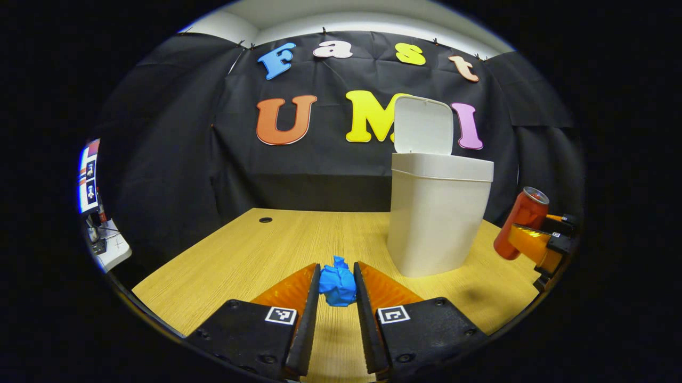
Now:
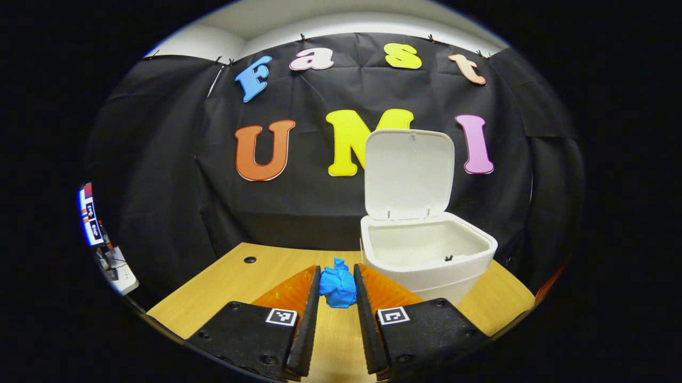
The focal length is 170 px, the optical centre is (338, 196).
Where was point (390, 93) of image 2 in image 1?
[399, 82]
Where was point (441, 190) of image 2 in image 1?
[446, 142]
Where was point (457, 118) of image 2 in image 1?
[452, 105]
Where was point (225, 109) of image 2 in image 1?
[246, 85]
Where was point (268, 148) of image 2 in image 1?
[291, 117]
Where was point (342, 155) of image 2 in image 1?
[358, 125]
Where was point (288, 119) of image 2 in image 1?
[311, 95]
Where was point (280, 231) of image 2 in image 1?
[296, 193]
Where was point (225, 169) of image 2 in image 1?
[244, 135]
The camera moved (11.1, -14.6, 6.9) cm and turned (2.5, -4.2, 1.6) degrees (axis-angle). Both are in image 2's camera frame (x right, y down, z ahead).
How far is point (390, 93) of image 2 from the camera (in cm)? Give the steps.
Same point in image 1: (399, 82)
Lens distortion: too large to triangulate
Depth ≈ 55.0 cm
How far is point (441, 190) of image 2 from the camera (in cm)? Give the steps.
Same point in image 1: (446, 142)
Lens distortion: too large to triangulate
Depth ≈ 28.7 cm
